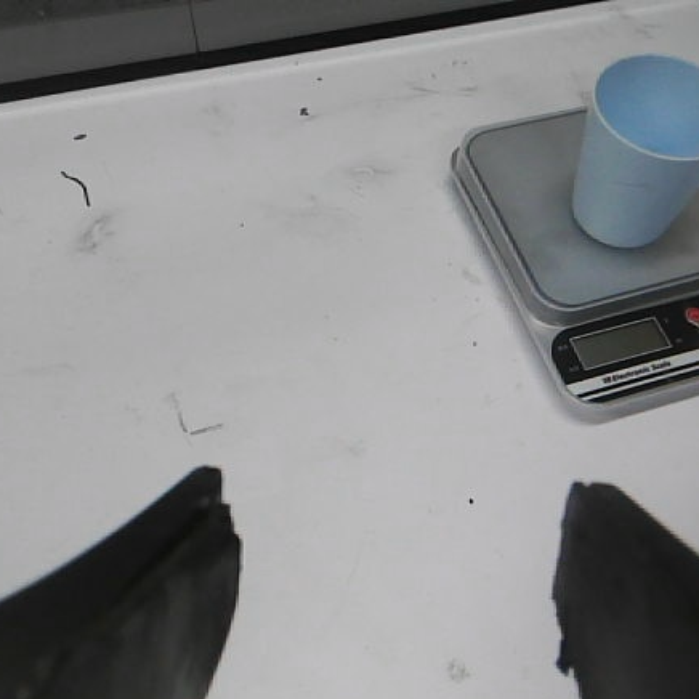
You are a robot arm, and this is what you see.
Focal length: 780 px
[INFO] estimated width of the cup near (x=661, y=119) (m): 0.07
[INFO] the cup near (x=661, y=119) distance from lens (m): 0.43
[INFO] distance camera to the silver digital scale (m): 0.45
